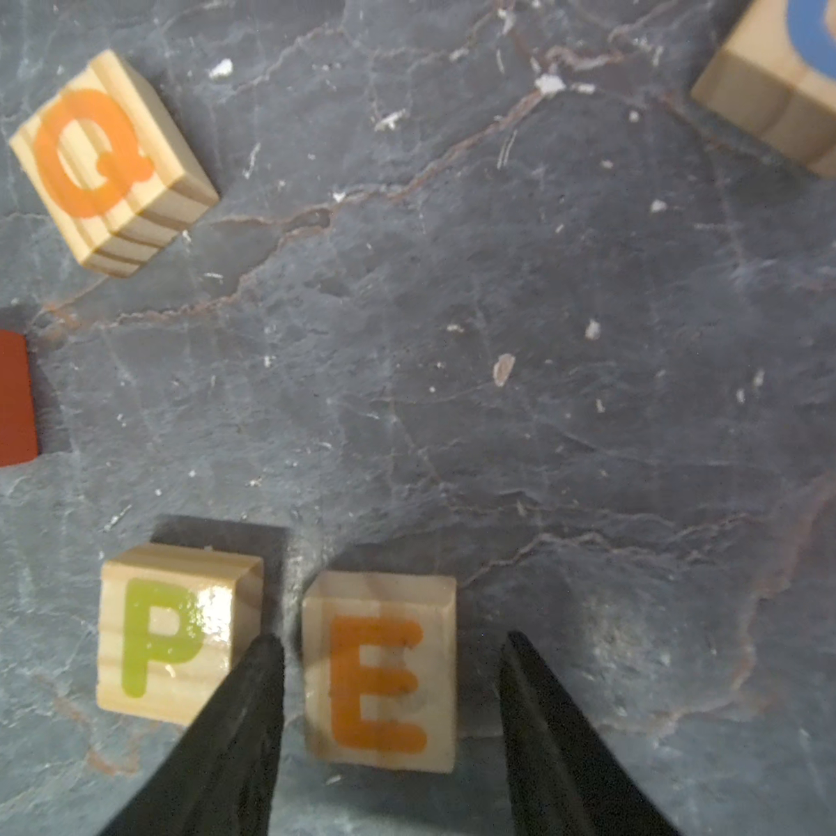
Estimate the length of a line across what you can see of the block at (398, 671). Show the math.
True size ~ 2.9 cm
Edges: (304, 671), (455, 671)
Apparent size = 455 - 304 = 151 px
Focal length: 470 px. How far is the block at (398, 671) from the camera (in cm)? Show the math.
Depth = focal length * true size / apparent size = 470 * 2.9 / 151 = 9.0 cm
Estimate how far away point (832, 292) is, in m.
0.090
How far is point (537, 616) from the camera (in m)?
0.099
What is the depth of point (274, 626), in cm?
10.8
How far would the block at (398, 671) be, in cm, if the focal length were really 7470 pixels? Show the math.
Depth = focal length * true size / apparent size = 7470 * 2.9 / 151 = 143.5 cm
